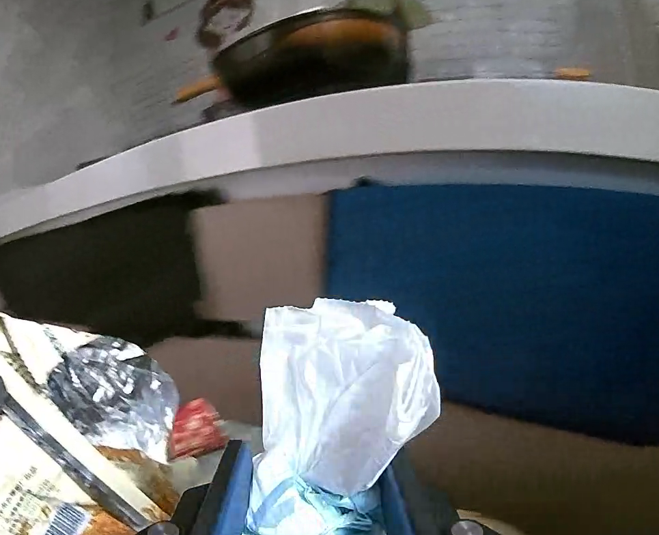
* **the spot at (633, 239) depth from viewpoint:** 26.1 cm
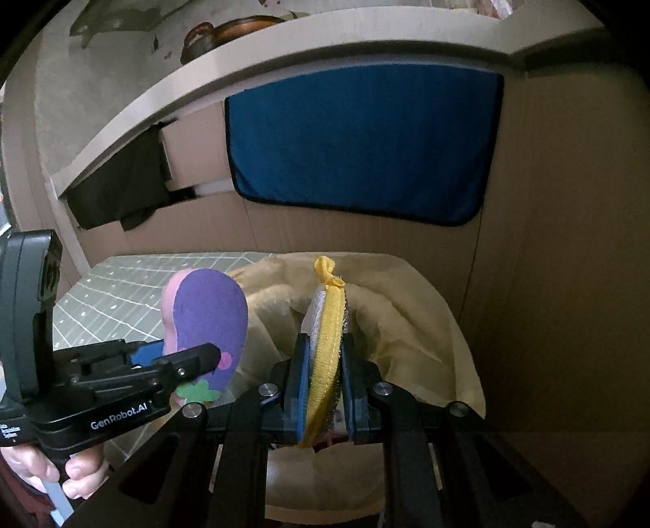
* **the spot at (265, 245) depth from viewpoint:** 41.7 cm
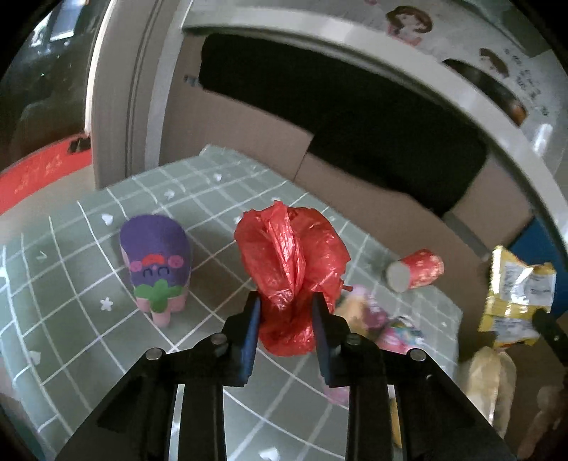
* **the spot at (368, 229) depth from viewpoint:** 40.4 cm
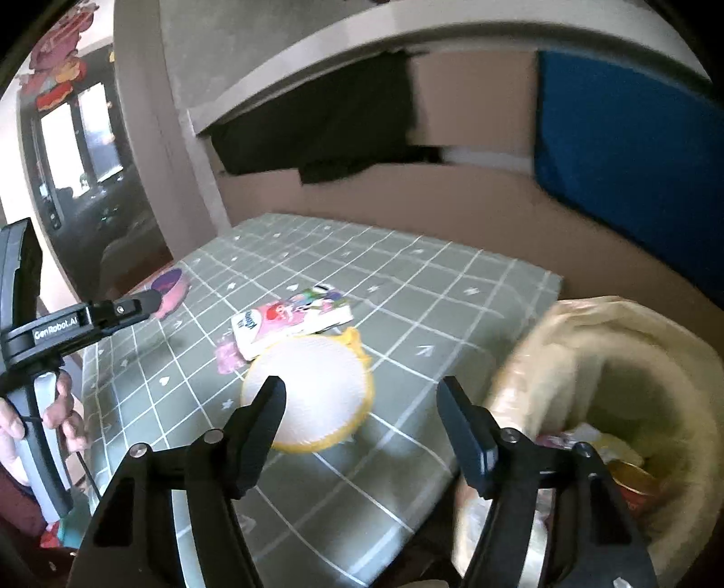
* **the spot at (384, 165) depth from viewpoint:** 37.9 cm
